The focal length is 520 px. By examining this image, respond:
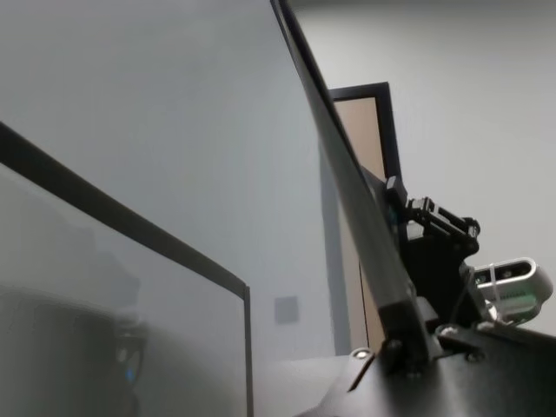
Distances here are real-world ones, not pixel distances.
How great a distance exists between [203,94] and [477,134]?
1633mm

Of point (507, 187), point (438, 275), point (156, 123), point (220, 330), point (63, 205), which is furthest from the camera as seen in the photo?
point (507, 187)

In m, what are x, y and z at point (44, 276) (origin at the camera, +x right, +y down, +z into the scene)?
(-0.098, 0.024, 0.216)

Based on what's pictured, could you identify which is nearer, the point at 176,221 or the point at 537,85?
the point at 176,221

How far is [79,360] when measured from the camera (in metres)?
0.230

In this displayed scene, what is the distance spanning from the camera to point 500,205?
5.732 ft

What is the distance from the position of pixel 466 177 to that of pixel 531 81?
1.389 ft

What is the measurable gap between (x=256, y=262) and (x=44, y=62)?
0.314 m

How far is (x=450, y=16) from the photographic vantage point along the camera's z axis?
2.075 meters

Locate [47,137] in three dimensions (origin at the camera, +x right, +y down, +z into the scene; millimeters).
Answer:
(-103, -35, 229)

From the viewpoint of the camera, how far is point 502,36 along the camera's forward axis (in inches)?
77.69

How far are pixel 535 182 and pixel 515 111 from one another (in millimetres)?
281

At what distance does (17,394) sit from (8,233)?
0.196ft

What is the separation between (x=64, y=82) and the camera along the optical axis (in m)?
0.247

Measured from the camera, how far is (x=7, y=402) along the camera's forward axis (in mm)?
188

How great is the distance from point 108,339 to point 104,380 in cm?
1.9

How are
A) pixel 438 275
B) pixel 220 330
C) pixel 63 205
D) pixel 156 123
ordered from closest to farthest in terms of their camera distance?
1. pixel 63 205
2. pixel 156 123
3. pixel 220 330
4. pixel 438 275

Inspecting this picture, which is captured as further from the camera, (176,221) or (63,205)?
(176,221)

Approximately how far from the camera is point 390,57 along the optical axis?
209.7cm

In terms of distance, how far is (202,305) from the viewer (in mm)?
369

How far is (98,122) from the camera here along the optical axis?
271mm

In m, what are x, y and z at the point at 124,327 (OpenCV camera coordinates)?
(-0.082, 0.055, 0.268)
